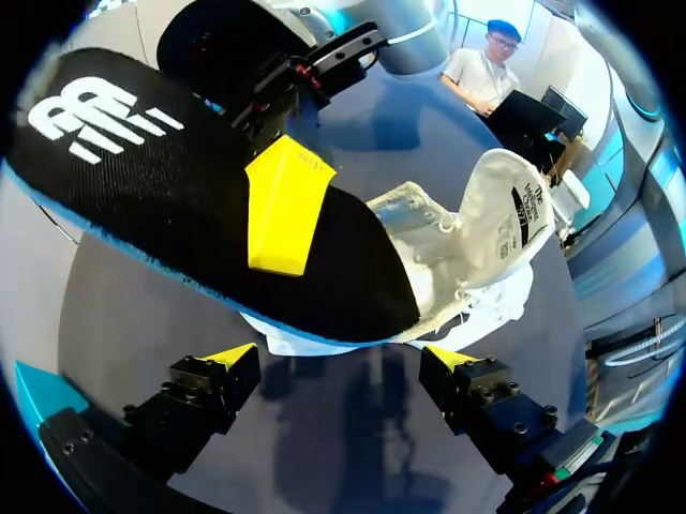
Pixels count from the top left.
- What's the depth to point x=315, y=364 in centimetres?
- 19.0 cm
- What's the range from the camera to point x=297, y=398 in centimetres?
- 17.5 cm
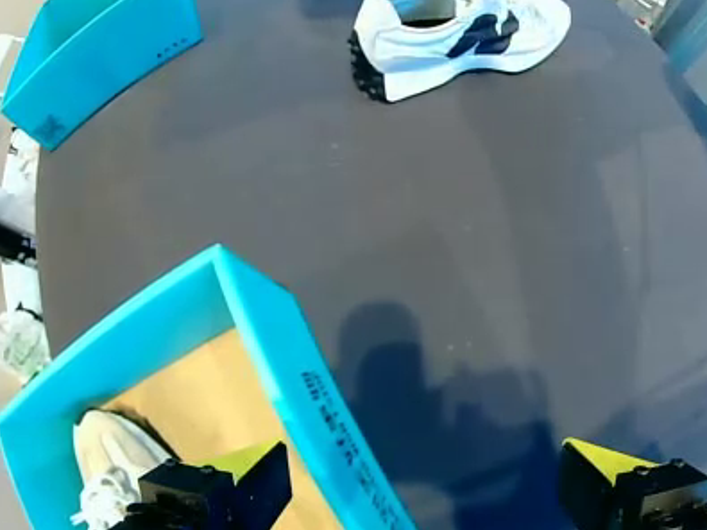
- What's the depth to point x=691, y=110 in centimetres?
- 35.0 cm
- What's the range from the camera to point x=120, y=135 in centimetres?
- 42.6 cm
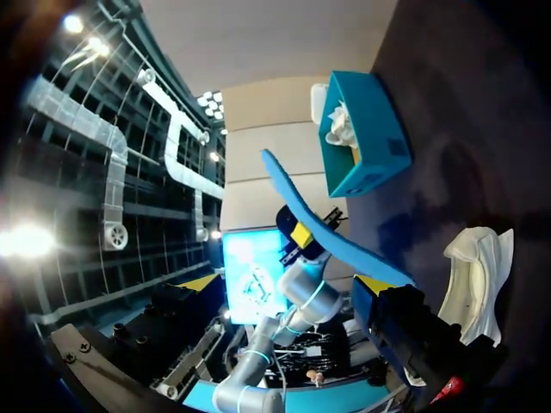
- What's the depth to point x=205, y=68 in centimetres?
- 104.9 cm
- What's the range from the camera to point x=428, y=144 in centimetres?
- 27.1 cm
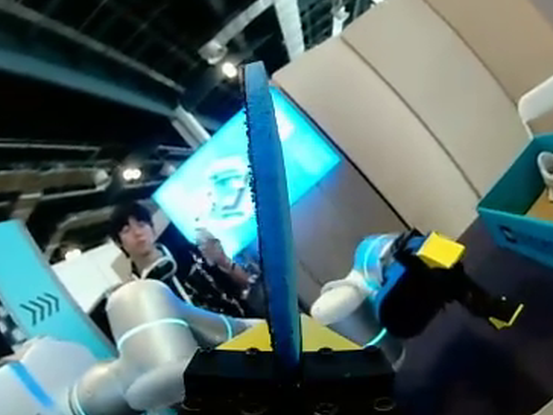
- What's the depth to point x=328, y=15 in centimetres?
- 512.5 cm
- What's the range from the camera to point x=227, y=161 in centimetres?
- 192.5 cm
